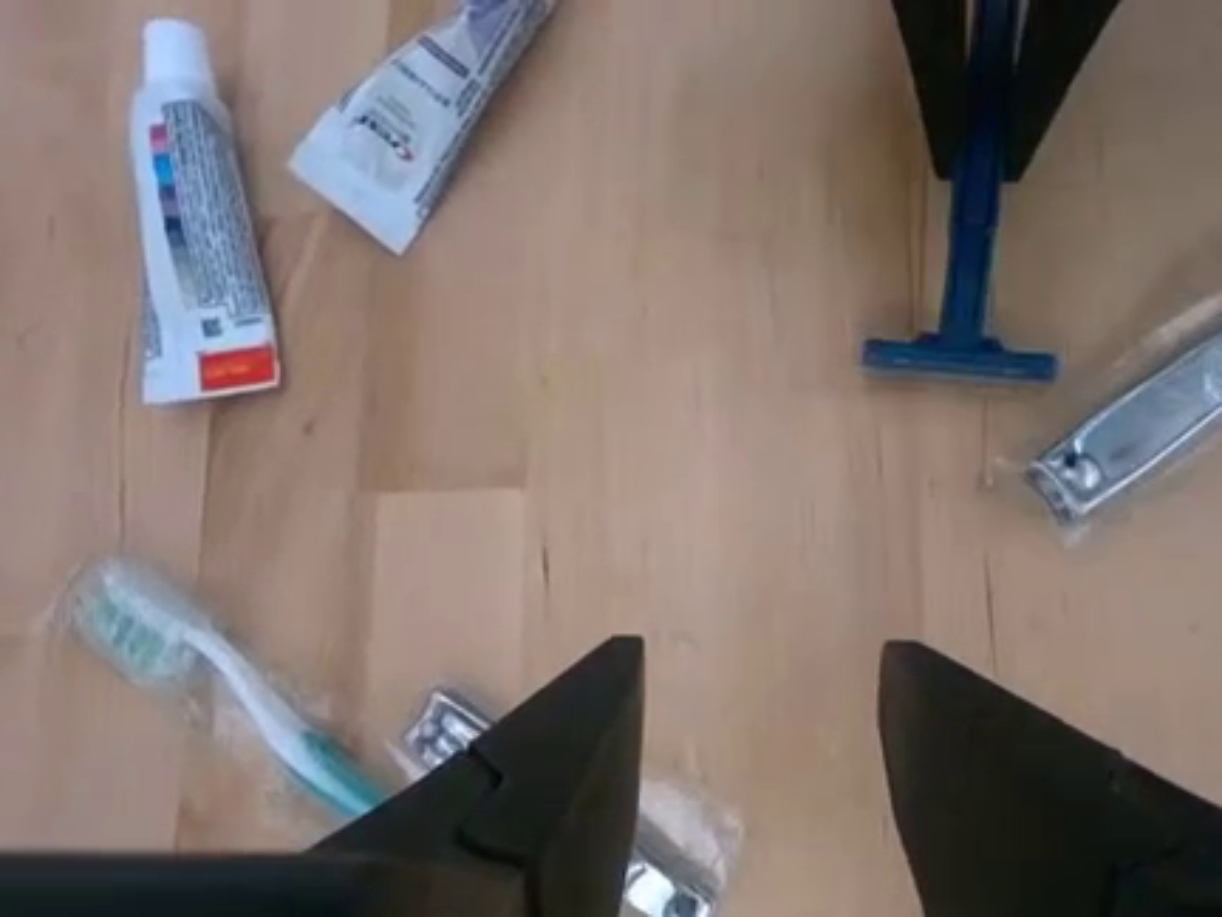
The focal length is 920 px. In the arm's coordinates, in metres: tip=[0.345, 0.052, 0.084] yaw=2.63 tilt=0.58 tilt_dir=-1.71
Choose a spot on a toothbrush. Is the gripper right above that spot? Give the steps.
Toothbrush: at (145, 624)
Spot straight below the gripper: (844, 676)
Error right in the picture ≈ -0.170 m
Error up in the picture ≈ 0.012 m
Picture right, in the arm's axes = (cos(yaw), sin(yaw)) = (cos(2.63), sin(2.63)) = (-0.872, 0.490)
Picture up, in the arm's axes = (-sin(yaw), cos(yaw)) = (-0.490, -0.872)
Move = error right * picture right + error up * picture up = -0.170 * (-0.872, 0.490) + 0.012 * (-0.490, -0.872) = (0.142, -0.094) m
Target = tip + move = (0.345, 0.052) + (0.142, -0.094) = (0.487, -0.042) m
Length of the move = sqrt(0.142^2 + (-0.094)^2) = 0.170 m
Lined up (within 0.02 m)? 0.170 >= 0.02, so no
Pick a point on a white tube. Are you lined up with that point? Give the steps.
White tube: at (207, 312)
Spot straight below the gripper: (844, 676)
Error right in the picture ≈ -0.162 m
Error up in the picture ≈ 0.094 m
Picture right, in the arm's axes = (cos(yaw), sin(yaw)) = (cos(2.63), sin(2.63)) = (-0.872, 0.490)
Picture up, in the arm's axes = (-sin(yaw), cos(yaw)) = (-0.490, -0.872)
Move = error right * picture right + error up * picture up = -0.162 * (-0.872, 0.490) + 0.094 * (-0.490, -0.872) = (0.095, -0.161) m
Target = tip + move = (0.345, 0.052) + (0.095, -0.161) = (0.440, -0.109) m
Length of the move = sqrt(0.095^2 + (-0.161)^2) = 0.187 m
Lined up (within 0.02 m)? 0.187 >= 0.02, so no
